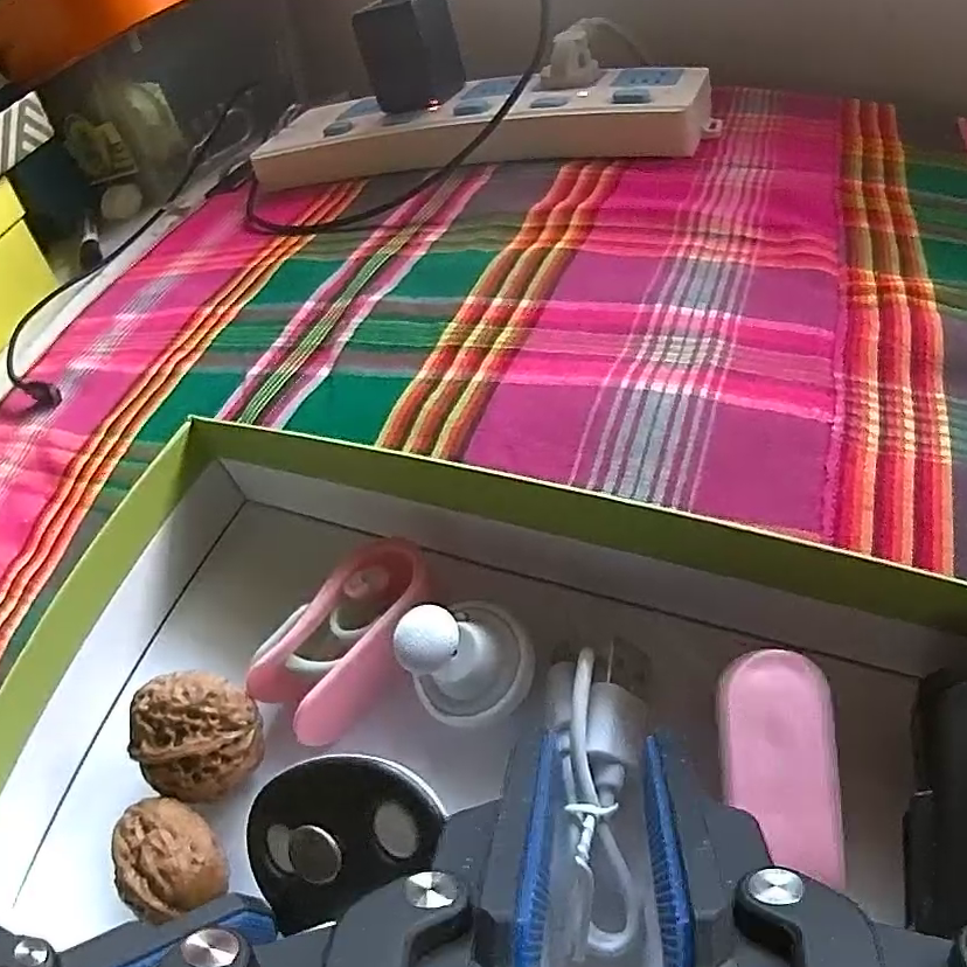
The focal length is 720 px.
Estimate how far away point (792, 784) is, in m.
0.107
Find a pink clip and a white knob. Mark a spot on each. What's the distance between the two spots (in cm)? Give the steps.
Pink clip: at (378, 579), depth ≈ 15.1 cm
White knob: at (424, 642), depth ≈ 12.3 cm
Offset across the image ≈ 2.0 cm
Depth offset = 15.1 - 12.3 = 2.8 cm
Total distance = √(offset across the image² + depth offset²) = √(2.0² + 2.8²) = 3.4 cm
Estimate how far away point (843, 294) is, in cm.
21.6
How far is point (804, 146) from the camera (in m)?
0.288
